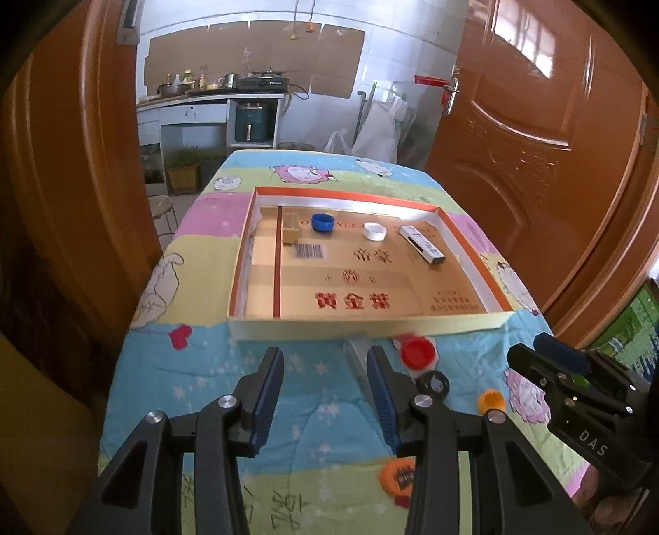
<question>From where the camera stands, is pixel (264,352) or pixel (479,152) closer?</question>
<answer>Pixel (264,352).</answer>
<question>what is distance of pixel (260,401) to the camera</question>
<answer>About 79 mm.</answer>
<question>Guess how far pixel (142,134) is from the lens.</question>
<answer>About 1162 mm.</answer>
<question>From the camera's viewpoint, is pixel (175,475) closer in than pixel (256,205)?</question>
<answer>Yes.</answer>
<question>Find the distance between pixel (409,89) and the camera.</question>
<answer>About 1526 mm.</answer>
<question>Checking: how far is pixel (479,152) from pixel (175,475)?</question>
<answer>About 1014 mm.</answer>
